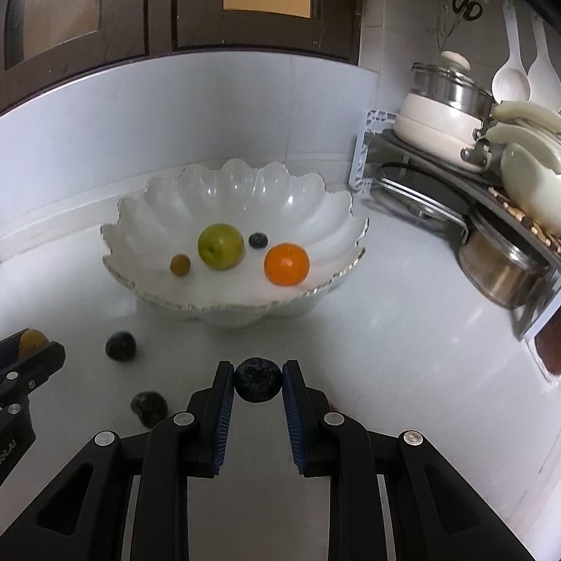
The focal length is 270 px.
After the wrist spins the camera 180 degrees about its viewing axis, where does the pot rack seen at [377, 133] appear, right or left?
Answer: left
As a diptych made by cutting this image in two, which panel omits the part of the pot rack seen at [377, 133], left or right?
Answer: left
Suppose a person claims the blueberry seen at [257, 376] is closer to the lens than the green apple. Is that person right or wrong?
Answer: right
